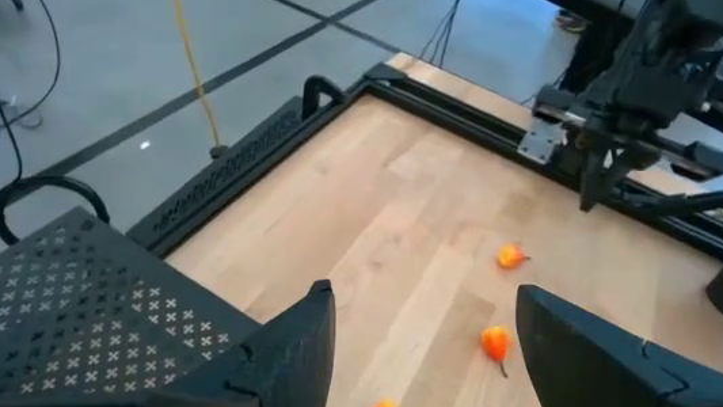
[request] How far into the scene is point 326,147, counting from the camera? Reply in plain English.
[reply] It's about 26.4 inches away.
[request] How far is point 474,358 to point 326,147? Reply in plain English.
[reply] About 14.6 inches, straight-line.
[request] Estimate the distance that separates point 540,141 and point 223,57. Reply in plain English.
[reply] Close to 83.1 inches.
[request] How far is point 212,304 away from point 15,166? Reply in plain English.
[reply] About 72.2 inches.
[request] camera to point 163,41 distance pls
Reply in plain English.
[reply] It's 96.6 inches away.
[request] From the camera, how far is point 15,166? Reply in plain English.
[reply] Roughly 67.1 inches.
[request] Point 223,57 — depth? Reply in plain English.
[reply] That's 95.7 inches.
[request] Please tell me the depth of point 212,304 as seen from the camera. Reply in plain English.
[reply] 12.6 inches.
